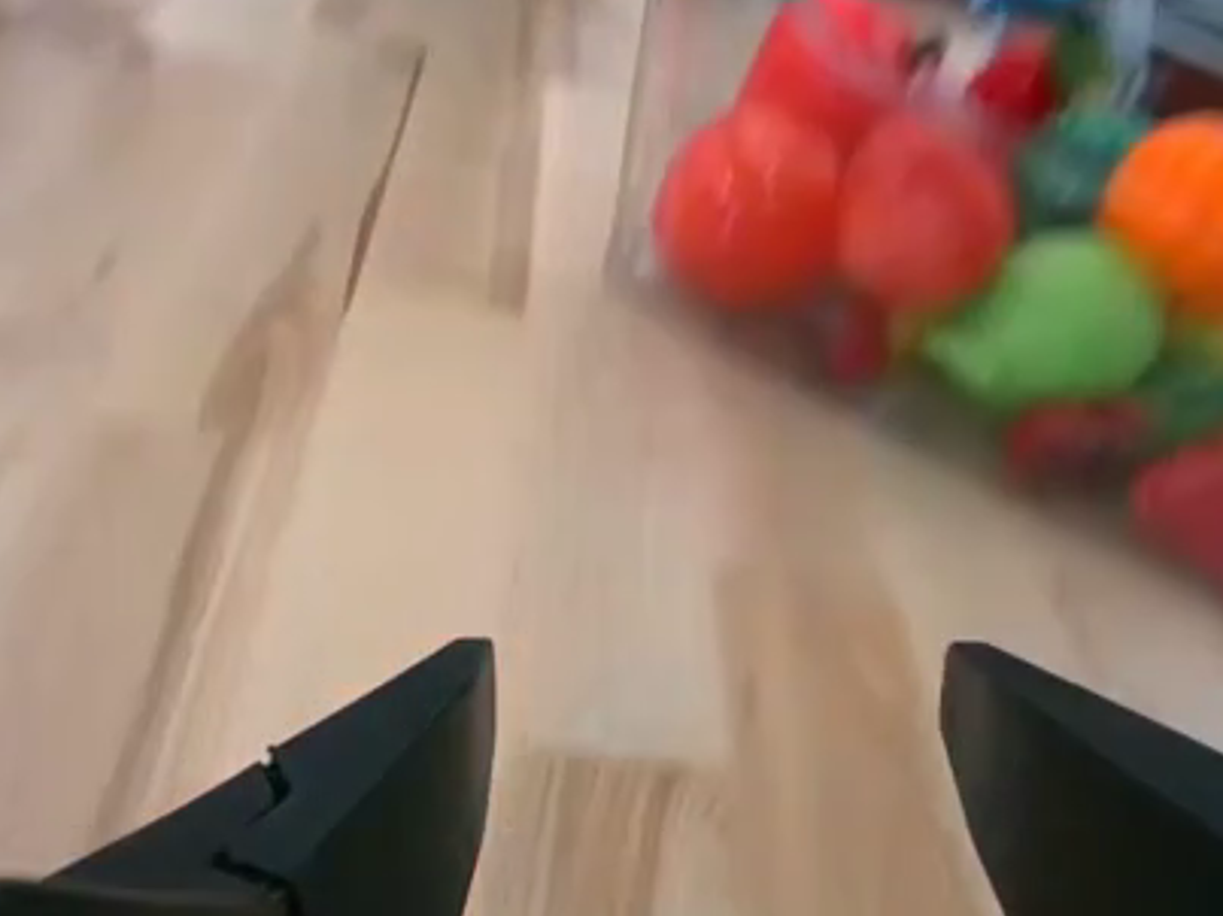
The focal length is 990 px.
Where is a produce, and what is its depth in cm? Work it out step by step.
Location: (1024, 259)
Edges: (984, 405), (1128, 261)
Span in pixels = √((1128 − 984)² + (405 − 261)²) = 204 px
Actual span ≈ 5.3 cm
Distance = focal length × actual span / span in pixels = 990 × 5.3 / 204 = 25.7 cm
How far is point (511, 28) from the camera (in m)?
0.393
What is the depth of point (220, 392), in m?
0.211
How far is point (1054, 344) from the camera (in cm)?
25.1
